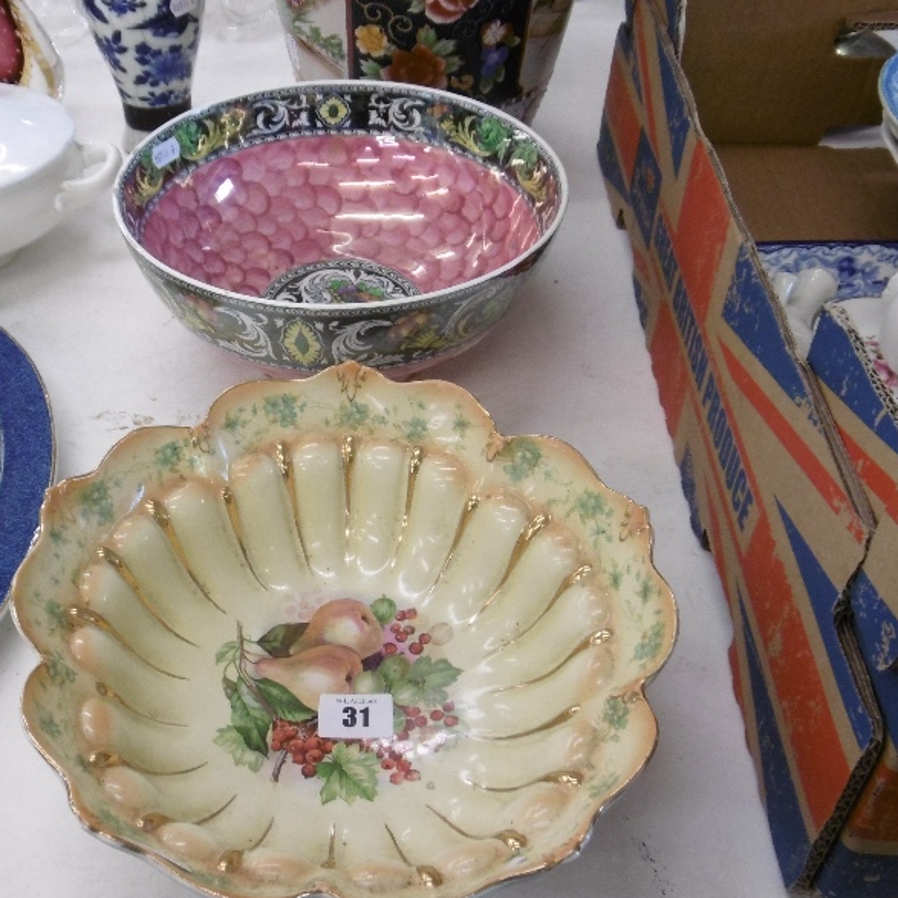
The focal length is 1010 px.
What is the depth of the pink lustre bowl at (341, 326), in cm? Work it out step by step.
Edge pixels: (114, 210), (565, 210)
Actual span ≈ 29.8 cm
Apparent span = 565 - 114 = 451 px
Depth = focal length × actual span / apparent span = 1010 × 29.8 / 451 = 66.7 cm
